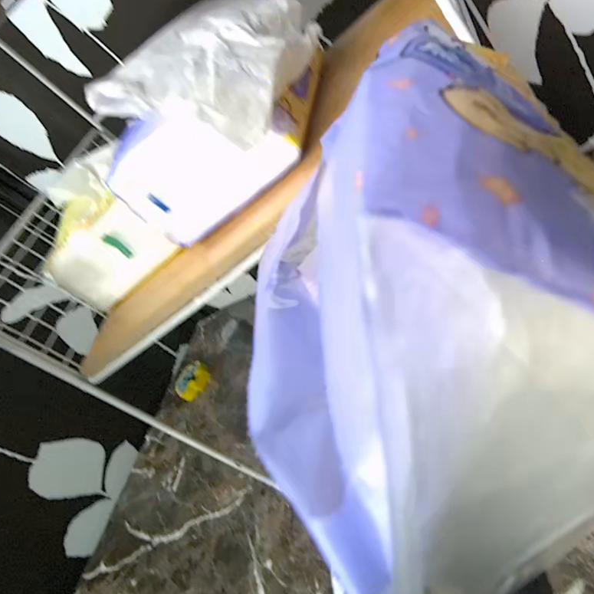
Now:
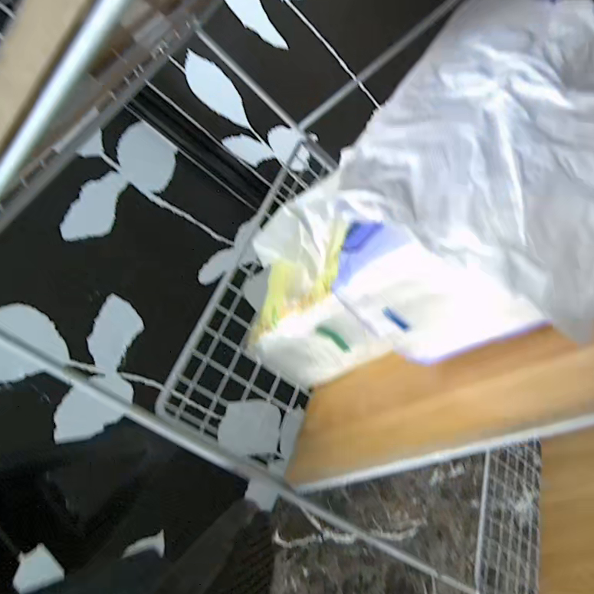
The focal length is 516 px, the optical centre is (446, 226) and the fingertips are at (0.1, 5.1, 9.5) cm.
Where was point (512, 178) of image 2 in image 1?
[210, 74]
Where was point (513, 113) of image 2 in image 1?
[218, 46]
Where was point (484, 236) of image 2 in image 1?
[186, 99]
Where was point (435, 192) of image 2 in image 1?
[160, 84]
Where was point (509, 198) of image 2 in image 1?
[206, 82]
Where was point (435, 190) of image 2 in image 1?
[161, 83]
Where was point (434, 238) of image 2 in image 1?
[155, 103]
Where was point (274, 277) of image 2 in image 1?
[67, 212]
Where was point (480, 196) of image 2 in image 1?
[188, 83]
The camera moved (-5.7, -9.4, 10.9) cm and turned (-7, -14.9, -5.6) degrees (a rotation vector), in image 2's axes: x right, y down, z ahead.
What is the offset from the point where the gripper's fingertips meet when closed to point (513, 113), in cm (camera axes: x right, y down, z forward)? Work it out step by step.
Same point in image 1: (218, 46)
Lens distortion: small, but non-square pixels can throw off triangulation
Depth by eye ≈ 16.2 cm
Right of the camera ≈ 2.1 cm
Down from the camera ≈ -3.3 cm
Offset = (right, down, depth) - fingertips = (2.1, -3.3, 16.2) - (0.1, 5.1, 9.5) = (2.0, -8.4, 6.7) cm
Would closing now pinch that exact spot? no
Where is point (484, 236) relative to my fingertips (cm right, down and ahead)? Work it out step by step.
Same point in image 1: (186, 99)
Lens distortion: small
With the camera's turn undone = (186, 99) rotated by (7, 14.9, 5.6) degrees = (347, 26)
Parallax in y = 26 - 236 = -210 px
Pixels from centre = 26 - 226 = -200 px
Depth = (focal length * move down - pixels from centre * move ahead) / parallax = (516 * (-9.4) - (-200) * 10.9) / (-210) = (-4850.4 - (-2180)) / (-210) = -2670.4 / (-210) = 12.7 cm
Right of the camera = (x - centre x) * depth / focal length = (484 - 446) * 12.7 / 516 = 0.9 cm
Down from the camera = (y - centre y) * depth / focal length = (236 - 226) * 12.7 / 516 = 0.2 cm
Offset = (right, down, depth) - fingertips = (0.9, 0.2, 12.7) - (0.1, 5.1, 9.5) = (0.8, -4.9, 3.2) cm
Would closing now pinch that exact spot? no
